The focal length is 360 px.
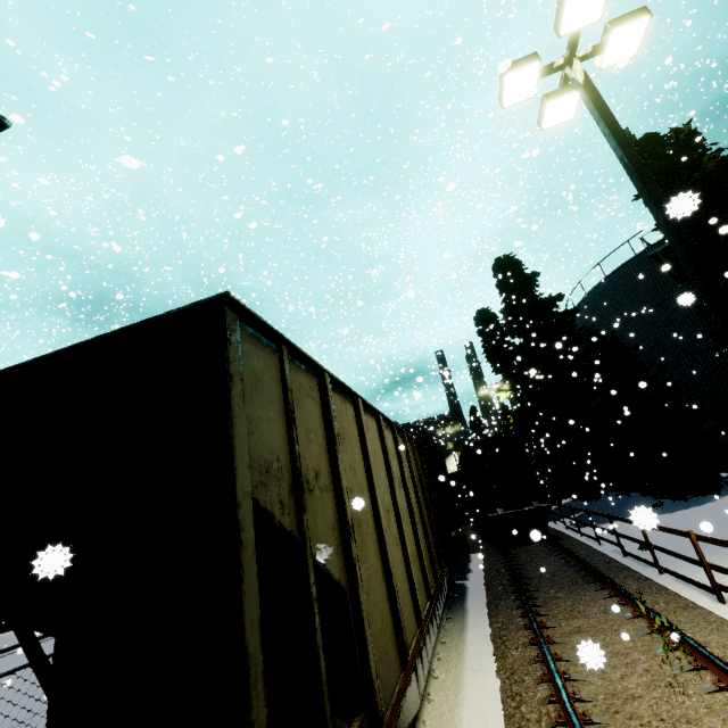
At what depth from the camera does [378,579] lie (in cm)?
364

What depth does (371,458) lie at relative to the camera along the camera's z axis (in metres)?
4.37

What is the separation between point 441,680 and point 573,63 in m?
11.1

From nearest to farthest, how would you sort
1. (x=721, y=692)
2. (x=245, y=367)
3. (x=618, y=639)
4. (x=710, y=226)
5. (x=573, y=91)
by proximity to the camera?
(x=245, y=367) < (x=721, y=692) < (x=618, y=639) < (x=573, y=91) < (x=710, y=226)

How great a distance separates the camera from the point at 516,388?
27.8 metres

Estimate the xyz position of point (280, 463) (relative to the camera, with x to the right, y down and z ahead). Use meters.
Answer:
(-0.54, 0.65, 2.37)

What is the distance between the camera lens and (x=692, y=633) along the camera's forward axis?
6.17 meters

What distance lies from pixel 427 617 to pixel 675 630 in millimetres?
4305

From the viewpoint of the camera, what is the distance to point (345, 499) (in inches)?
123

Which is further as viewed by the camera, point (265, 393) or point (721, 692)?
point (721, 692)

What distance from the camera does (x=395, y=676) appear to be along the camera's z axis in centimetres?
336

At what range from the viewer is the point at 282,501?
7.44ft

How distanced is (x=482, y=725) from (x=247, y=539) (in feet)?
18.5

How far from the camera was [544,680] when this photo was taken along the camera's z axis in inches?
221

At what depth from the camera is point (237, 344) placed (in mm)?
2225

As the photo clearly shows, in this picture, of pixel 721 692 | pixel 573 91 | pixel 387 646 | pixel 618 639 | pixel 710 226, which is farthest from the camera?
pixel 710 226

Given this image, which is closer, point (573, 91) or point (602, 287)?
point (573, 91)

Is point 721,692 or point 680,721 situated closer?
point 680,721

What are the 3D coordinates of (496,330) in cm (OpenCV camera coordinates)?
(1052, -266, 2889)

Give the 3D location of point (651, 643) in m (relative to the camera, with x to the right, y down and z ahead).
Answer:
(4.85, 4.71, 6.14)

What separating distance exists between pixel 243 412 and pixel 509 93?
26.4ft

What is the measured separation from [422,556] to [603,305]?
925 inches

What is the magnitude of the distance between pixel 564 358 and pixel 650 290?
5.75m
